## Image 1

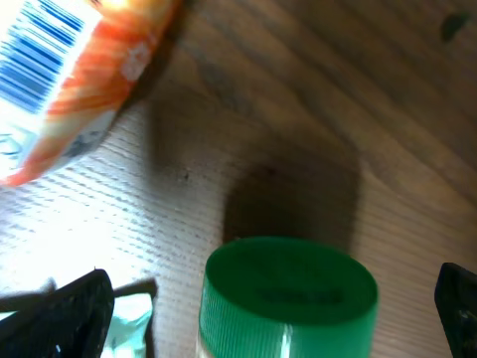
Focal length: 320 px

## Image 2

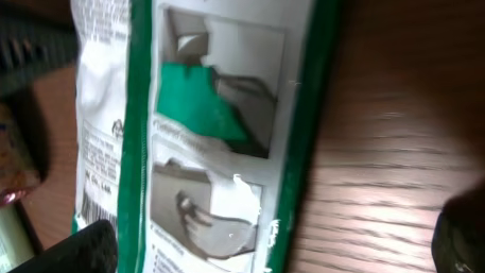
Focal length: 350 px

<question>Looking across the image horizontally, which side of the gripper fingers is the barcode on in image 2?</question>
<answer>Left</answer>
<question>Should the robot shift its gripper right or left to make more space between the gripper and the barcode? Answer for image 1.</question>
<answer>Right</answer>
